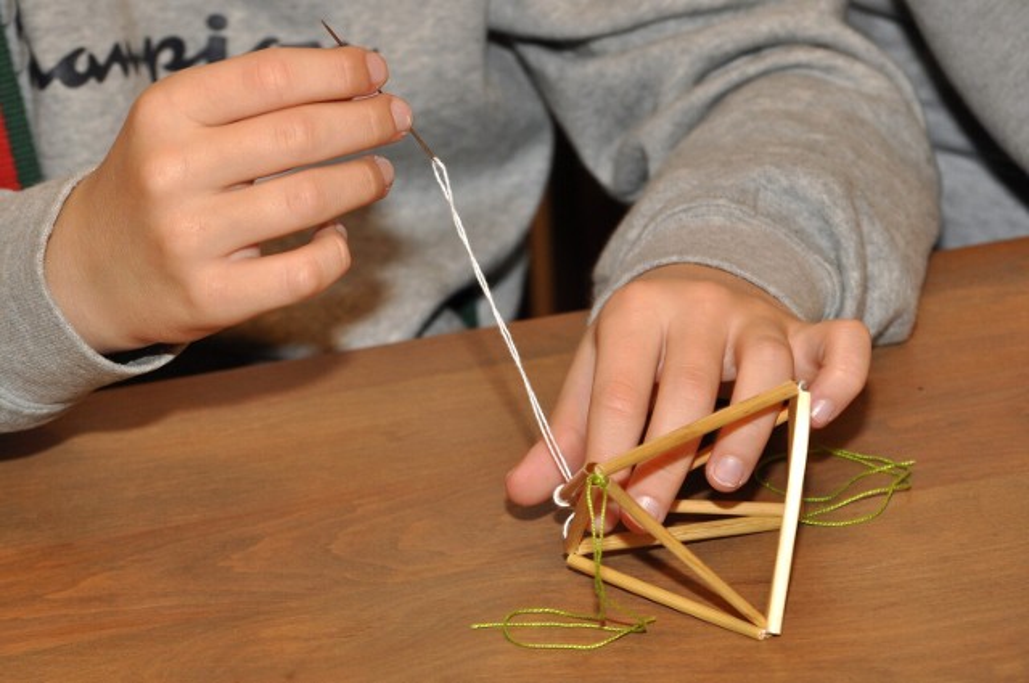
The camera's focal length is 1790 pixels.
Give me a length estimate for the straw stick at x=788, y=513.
0.071 meters

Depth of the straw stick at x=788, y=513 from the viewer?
0.526 meters

